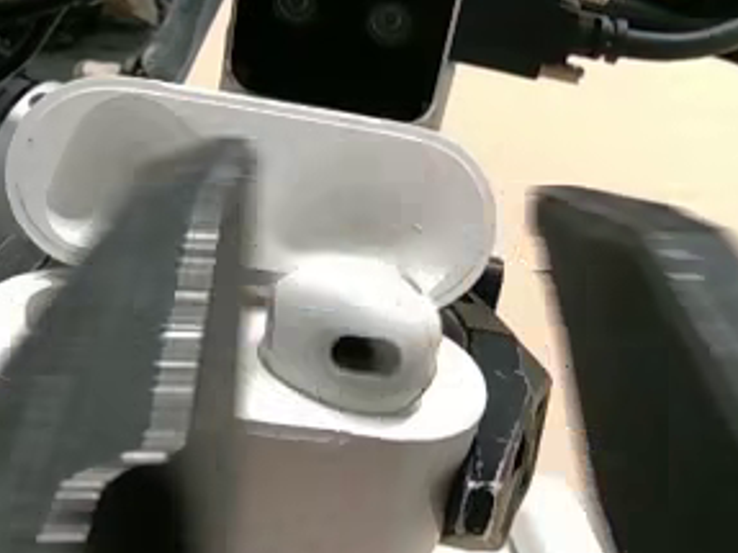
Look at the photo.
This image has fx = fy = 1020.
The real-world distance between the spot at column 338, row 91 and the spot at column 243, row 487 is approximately 99 mm.
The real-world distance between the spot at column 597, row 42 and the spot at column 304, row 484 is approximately 119 mm.
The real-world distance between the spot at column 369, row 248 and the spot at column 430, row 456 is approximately 24 mm.
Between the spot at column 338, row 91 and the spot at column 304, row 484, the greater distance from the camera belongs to the spot at column 338, row 91.
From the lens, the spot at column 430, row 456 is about 116 mm away.
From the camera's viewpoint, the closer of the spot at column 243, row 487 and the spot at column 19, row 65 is the spot at column 243, row 487.
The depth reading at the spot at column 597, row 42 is 195 mm.
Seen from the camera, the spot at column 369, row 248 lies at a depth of 119 mm.
